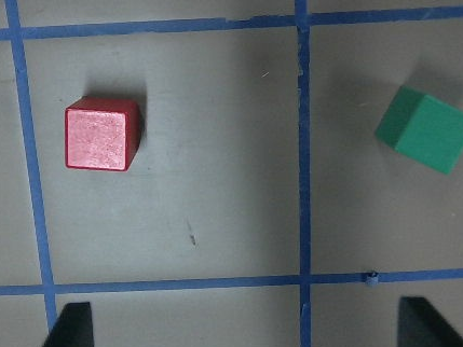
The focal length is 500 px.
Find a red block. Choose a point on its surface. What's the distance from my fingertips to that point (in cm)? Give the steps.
Where the fingertips would meet: at (241, 310), depth ≈ 16.0 cm
Red block: at (103, 126), depth ≈ 38.4 cm
Ahead = object depth - fingertip depth = 38.4 - 16.0 = 22.4 cm
Right of the fingertips ≈ -8.9 cm
Down from the fingertips ≈ -6.1 cm
Distance = √(ahead² + right² + down²) = √(22.4² + (-8.9)² + (-6.1)²) = 24.9 cm
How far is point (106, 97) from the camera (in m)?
0.431
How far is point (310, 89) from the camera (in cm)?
42.7
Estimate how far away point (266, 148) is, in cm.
44.0
